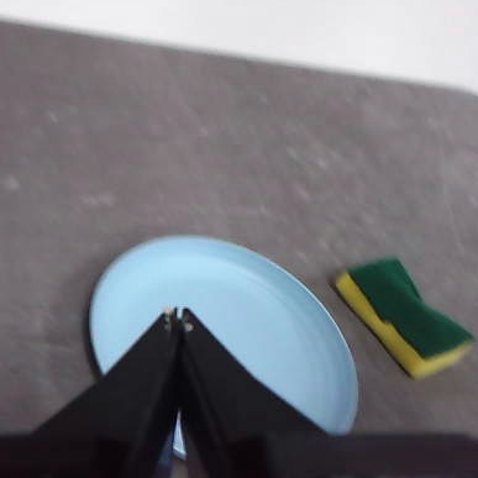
how far is the hand from the sponge seen at (403, 315) at the finger tips
Tell me briefly.
Answer: approx 38.7 centimeters
How much space is there between your fingertips and the plate seen at (267, 326)? Tell me briefly.
Answer: It's 32.7 centimeters.
